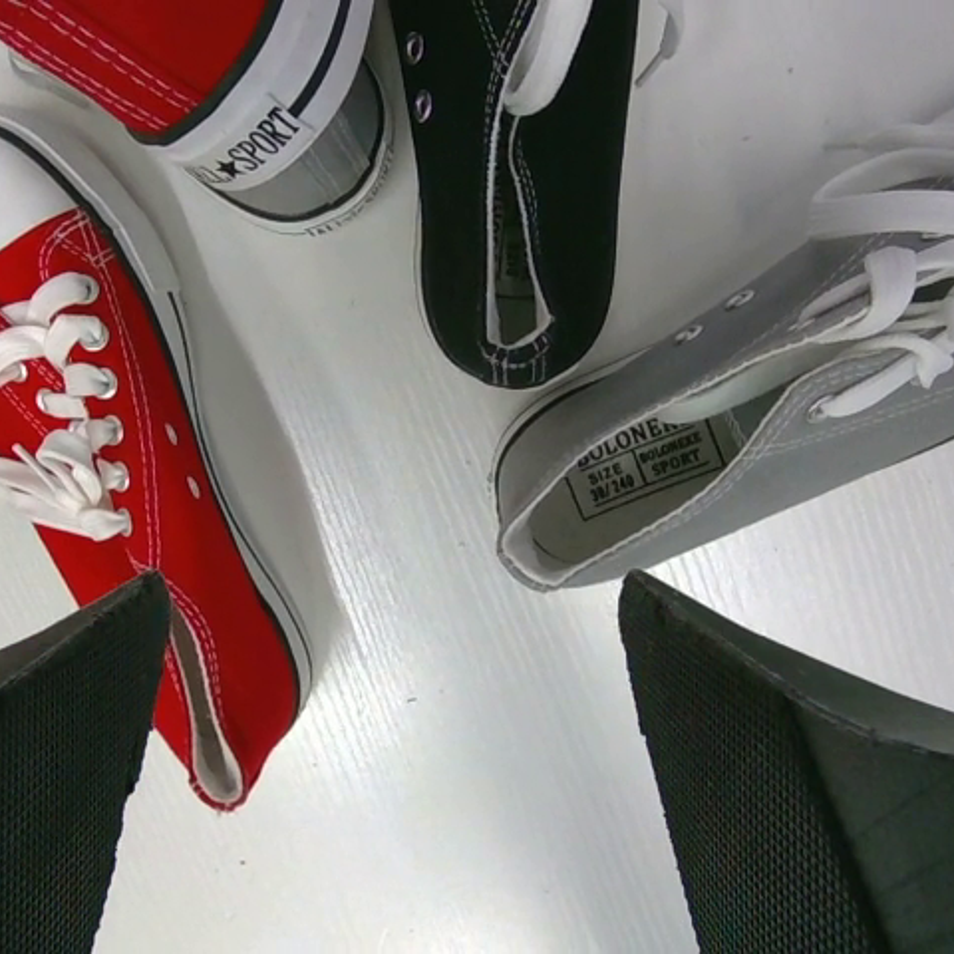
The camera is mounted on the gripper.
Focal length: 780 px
(1) If you listed the objects in the order a Hebrew reader scans a line, which comes last, the grey sneaker at [887, 338] or the black shoe at [519, 158]?
Solution: The black shoe
(2) To centre the grey sneaker at [887, 338] in a zoomed-in view, which direction should the image itself be dragged, right or left?
Solution: Left
(3) If the image is given a quarter turn clockwise, would the black shoe at [519, 158] end up above or below the red shoe at [48, 273]?
Solution: Below
